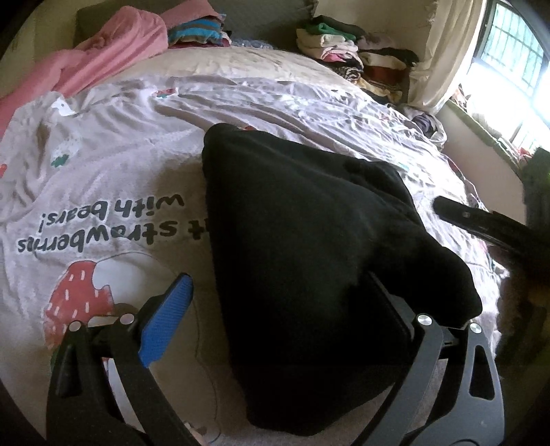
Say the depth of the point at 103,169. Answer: 18.0 centimetres.
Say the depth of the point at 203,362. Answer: 10.8 centimetres.
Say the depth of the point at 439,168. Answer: 41.4 centimetres.
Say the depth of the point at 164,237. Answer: 15.6 centimetres.
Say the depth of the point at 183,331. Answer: 11.8 centimetres.
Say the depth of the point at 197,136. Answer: 25.0 centimetres.
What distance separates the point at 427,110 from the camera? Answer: 118.7 centimetres.
